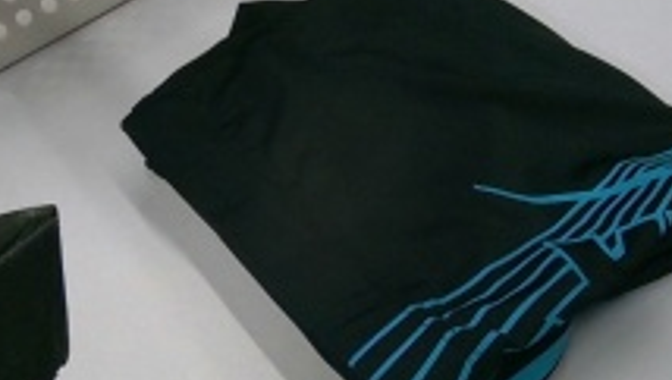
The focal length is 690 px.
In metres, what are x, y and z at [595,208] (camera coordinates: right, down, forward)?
(0.084, 0.006, 0.221)

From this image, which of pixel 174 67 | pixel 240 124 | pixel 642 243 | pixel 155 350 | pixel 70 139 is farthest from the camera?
pixel 174 67

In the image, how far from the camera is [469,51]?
278 millimetres

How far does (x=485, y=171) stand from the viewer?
0.24 m

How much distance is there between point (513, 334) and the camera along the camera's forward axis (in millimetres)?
187

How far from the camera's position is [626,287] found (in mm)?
218

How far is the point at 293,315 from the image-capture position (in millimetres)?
211

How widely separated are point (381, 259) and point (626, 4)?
190mm

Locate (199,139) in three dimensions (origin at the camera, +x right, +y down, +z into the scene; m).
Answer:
(-0.053, -0.020, 0.264)

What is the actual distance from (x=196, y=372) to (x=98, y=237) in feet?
0.27

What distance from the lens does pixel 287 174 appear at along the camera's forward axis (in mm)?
251

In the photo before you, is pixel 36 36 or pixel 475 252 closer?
pixel 475 252

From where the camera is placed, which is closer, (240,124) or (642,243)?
(642,243)

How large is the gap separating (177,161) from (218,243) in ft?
0.12

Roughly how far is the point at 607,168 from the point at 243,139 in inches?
5.20

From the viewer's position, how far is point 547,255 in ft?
0.69

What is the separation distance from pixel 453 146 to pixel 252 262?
8.5cm

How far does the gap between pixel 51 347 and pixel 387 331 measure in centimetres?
12.2

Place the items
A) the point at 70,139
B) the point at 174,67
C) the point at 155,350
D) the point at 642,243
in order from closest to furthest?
the point at 642,243, the point at 155,350, the point at 70,139, the point at 174,67

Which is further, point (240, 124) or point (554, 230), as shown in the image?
point (240, 124)

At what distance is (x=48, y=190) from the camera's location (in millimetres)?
307

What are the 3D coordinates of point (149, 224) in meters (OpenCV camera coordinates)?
(-0.078, 0.014, 0.283)

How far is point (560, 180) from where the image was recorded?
0.23 metres
